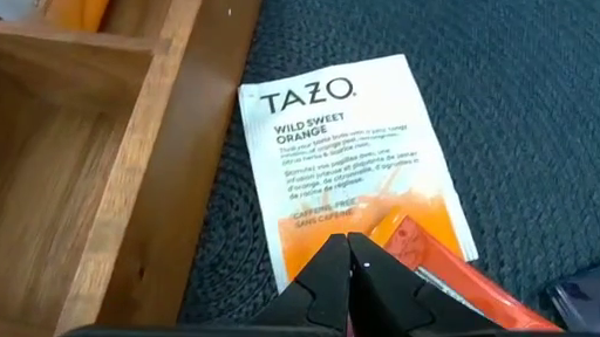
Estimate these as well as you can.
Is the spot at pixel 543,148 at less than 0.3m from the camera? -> yes
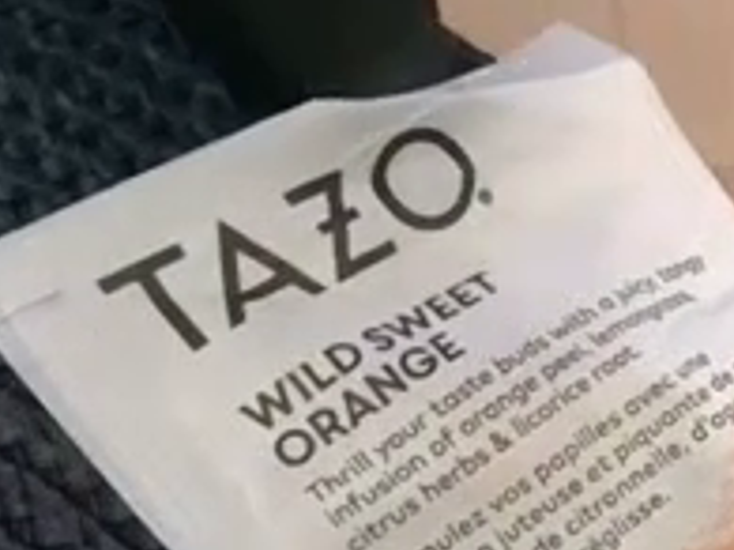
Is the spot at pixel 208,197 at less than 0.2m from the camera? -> yes
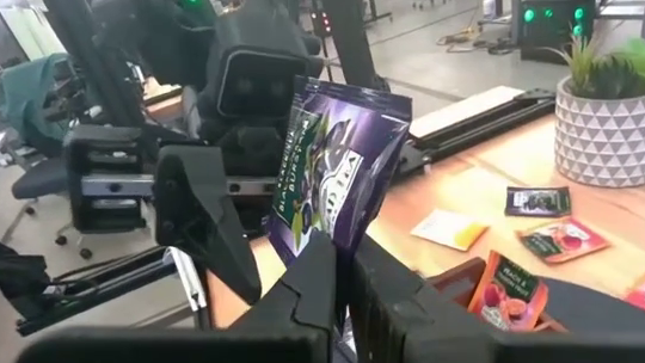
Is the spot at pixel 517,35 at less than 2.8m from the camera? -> no
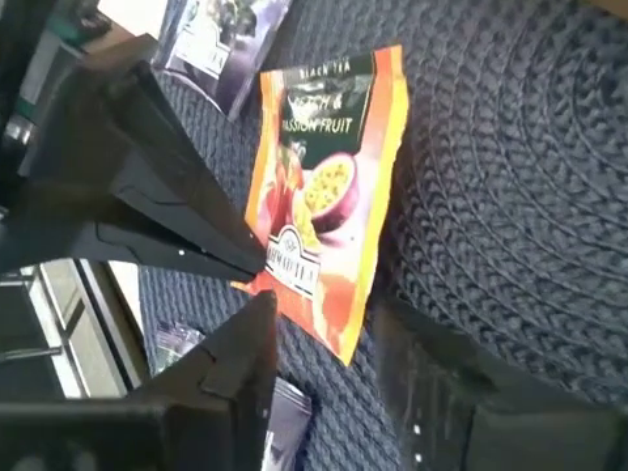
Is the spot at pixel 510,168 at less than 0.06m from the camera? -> no
